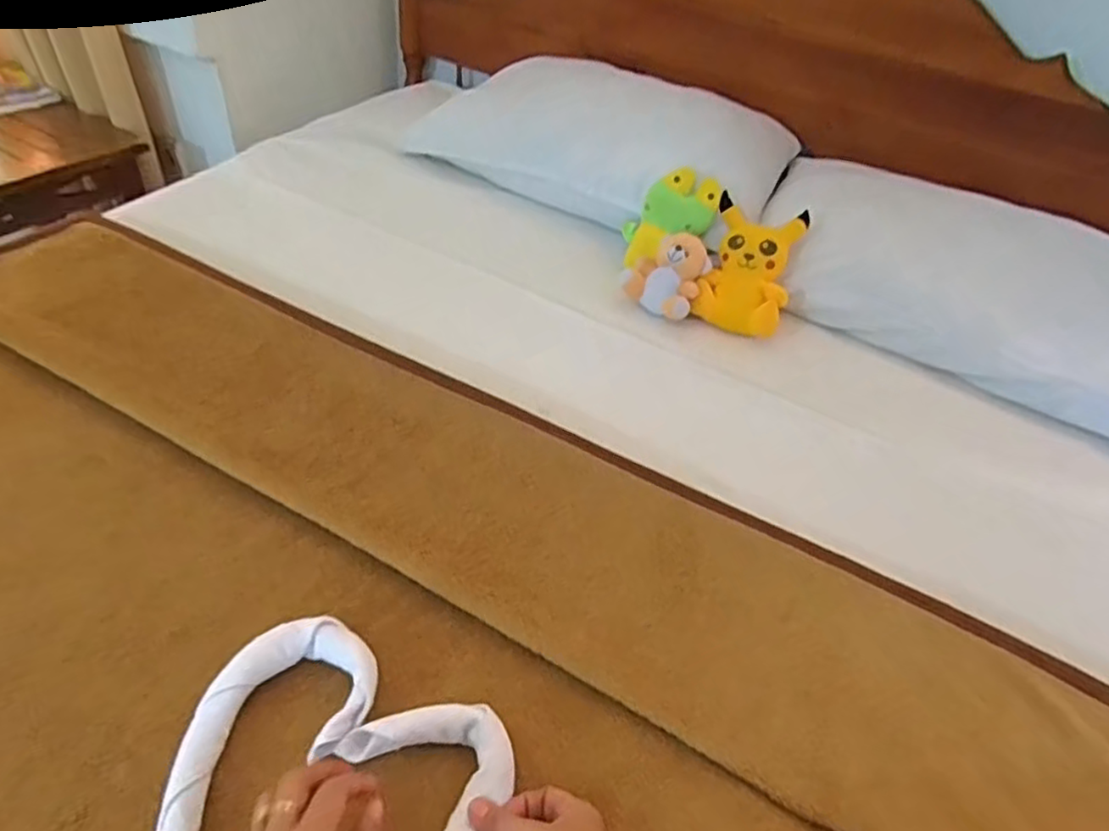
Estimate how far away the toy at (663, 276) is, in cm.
100.3
